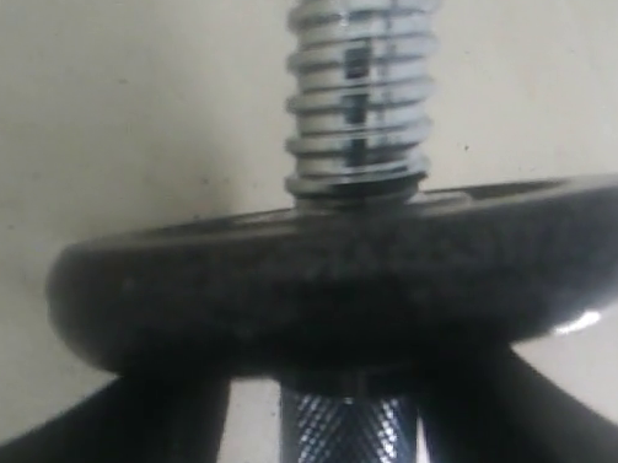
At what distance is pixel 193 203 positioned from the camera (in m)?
0.139

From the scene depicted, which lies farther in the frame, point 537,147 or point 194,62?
point 537,147

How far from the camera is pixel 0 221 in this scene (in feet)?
0.372

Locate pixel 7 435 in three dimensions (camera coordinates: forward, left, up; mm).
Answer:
(120, 57, -39)

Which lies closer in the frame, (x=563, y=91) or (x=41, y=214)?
(x=41, y=214)

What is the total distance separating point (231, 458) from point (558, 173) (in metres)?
0.184

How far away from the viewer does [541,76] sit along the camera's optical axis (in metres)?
0.237

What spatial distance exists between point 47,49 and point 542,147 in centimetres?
19.6

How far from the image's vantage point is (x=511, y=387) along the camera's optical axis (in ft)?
0.276

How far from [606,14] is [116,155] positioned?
0.788ft

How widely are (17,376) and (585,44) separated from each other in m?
0.249

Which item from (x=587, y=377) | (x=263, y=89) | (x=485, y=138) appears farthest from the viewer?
(x=587, y=377)

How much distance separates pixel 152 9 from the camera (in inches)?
4.98

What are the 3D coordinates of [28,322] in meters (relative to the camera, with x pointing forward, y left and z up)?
(0.119, 0.053, -0.017)

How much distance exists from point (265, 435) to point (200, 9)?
107 mm

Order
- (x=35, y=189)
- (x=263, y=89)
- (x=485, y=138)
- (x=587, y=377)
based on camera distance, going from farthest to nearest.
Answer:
(x=587, y=377) → (x=485, y=138) → (x=263, y=89) → (x=35, y=189)

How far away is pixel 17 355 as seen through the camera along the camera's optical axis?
119mm

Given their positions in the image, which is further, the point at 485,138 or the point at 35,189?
the point at 485,138

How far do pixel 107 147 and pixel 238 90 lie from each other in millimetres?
35

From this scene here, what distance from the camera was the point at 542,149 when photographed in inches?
9.69

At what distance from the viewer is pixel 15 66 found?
0.365ft

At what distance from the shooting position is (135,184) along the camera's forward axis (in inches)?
5.10

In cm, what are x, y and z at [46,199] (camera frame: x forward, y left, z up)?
(11.8, 5.0, 0.6)
